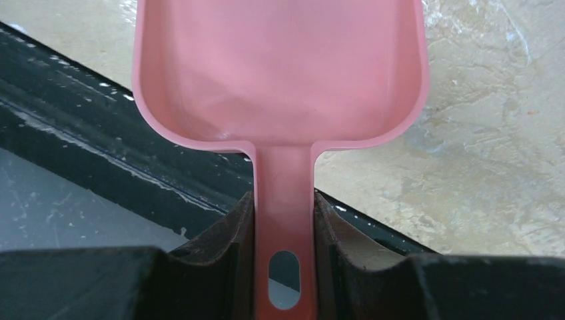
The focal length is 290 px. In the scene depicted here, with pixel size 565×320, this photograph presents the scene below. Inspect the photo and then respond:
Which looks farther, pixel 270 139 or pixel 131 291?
pixel 270 139

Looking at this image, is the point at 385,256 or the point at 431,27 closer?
the point at 385,256

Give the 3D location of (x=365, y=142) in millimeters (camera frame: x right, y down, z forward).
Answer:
(31, -9, 118)

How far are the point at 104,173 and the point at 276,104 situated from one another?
0.20 metres

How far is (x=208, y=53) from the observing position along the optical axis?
14.4cm

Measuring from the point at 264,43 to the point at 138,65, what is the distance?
5.9cm

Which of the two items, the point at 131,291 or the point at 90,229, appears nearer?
the point at 131,291

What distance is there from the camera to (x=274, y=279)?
0.973 ft

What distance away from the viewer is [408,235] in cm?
25.9

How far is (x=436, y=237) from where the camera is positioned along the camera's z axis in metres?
0.26

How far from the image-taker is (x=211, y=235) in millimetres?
91

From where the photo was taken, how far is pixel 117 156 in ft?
0.83

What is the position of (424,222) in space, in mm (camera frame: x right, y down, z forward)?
(118, 51, 251)

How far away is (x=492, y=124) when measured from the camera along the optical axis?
0.20 meters

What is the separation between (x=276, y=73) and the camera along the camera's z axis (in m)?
0.15

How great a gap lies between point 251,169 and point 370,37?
0.463 ft

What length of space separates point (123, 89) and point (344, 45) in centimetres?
18.1
